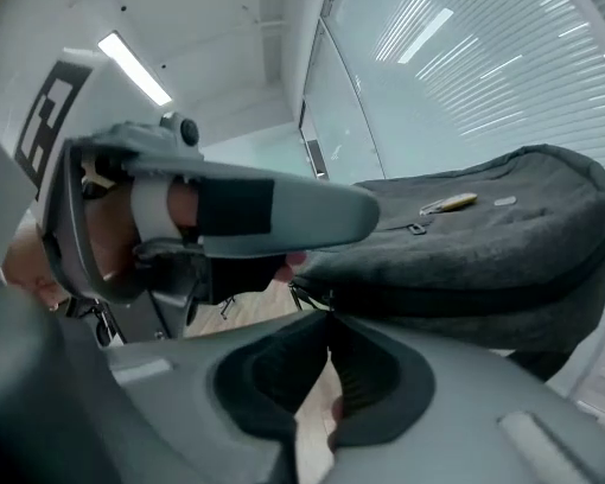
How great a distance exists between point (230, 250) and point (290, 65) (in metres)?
3.119

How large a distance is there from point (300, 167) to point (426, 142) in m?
2.611

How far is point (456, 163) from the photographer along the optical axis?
0.489 meters

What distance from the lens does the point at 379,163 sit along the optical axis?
98.2 centimetres

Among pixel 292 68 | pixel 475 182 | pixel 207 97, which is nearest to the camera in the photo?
pixel 475 182

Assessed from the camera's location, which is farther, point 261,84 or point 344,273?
point 261,84

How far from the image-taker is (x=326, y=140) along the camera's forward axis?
1.759m

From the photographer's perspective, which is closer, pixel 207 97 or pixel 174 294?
pixel 174 294

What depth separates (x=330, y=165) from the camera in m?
1.948

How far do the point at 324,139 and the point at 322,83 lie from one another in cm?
60.9

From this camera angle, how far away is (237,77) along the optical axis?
2.364m

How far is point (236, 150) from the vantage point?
2869 millimetres

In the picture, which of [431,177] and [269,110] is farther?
[269,110]

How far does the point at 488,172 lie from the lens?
0.176 meters

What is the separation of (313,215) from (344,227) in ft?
0.057

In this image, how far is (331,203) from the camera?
74mm

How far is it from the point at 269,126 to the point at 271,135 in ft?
0.627

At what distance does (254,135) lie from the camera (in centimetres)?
285.1

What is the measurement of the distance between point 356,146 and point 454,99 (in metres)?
0.859

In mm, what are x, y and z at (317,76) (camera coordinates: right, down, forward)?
(89, -1603, 1327)

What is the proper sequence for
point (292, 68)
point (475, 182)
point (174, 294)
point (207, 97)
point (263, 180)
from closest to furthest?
1. point (263, 180)
2. point (174, 294)
3. point (475, 182)
4. point (292, 68)
5. point (207, 97)

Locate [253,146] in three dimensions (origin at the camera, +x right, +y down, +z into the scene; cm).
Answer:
(-90.4, -164.5, 288.0)

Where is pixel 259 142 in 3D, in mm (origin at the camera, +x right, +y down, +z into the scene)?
(-804, -1713, 2875)
